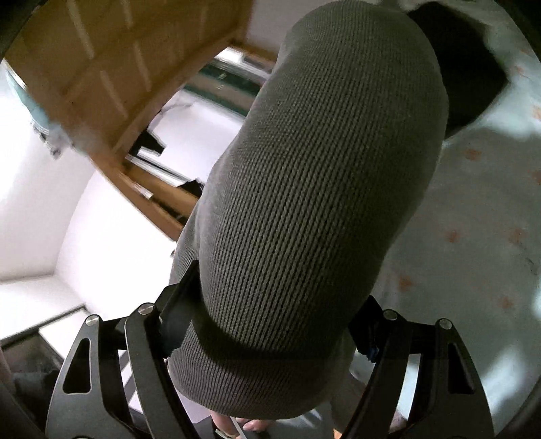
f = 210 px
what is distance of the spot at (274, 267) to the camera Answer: 64 millimetres
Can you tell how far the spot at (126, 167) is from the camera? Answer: 813 millimetres
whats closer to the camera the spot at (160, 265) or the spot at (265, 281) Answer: The spot at (265, 281)
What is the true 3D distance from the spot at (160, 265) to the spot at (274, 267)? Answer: 2651 millimetres
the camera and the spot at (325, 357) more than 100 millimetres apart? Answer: No
